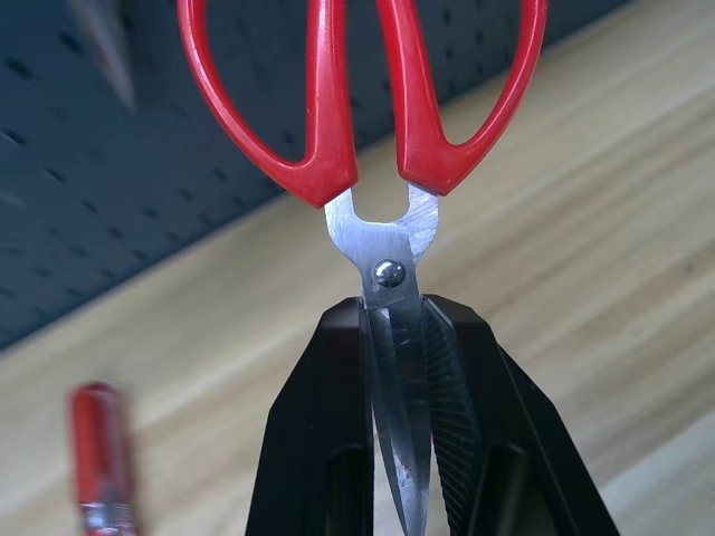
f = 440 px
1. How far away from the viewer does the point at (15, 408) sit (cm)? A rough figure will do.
28 cm
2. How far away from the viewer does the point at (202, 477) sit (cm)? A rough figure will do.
22 cm
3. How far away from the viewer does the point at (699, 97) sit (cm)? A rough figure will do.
27 cm
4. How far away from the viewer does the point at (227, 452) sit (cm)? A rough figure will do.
23 cm
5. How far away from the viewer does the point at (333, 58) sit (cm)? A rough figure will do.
8 cm
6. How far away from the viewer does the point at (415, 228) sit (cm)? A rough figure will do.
9 cm
